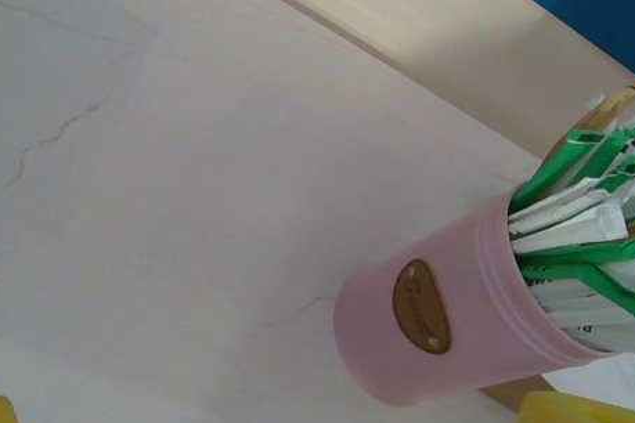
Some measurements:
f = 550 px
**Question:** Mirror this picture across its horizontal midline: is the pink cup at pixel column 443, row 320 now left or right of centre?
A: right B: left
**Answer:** A

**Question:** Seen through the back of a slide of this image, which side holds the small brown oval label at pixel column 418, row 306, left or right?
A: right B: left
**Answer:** B

